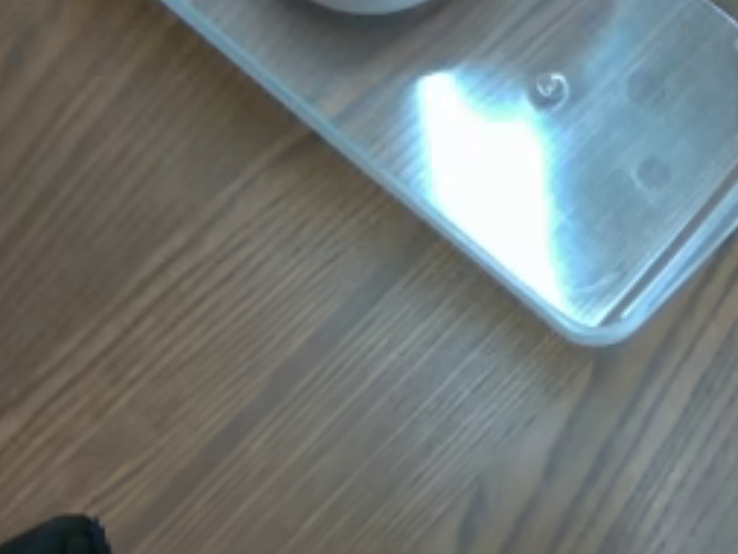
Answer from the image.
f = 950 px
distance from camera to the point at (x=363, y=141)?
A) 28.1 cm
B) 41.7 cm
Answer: B) 41.7 cm
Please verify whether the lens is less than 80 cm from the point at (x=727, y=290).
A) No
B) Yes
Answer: B) Yes
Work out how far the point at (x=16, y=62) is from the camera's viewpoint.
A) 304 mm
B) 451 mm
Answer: B) 451 mm
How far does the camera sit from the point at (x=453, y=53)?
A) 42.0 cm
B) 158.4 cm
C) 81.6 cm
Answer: A) 42.0 cm
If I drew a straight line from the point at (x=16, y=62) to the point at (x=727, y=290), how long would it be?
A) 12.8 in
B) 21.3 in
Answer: A) 12.8 in
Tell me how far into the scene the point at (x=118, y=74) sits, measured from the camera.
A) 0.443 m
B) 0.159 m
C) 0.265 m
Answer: A) 0.443 m
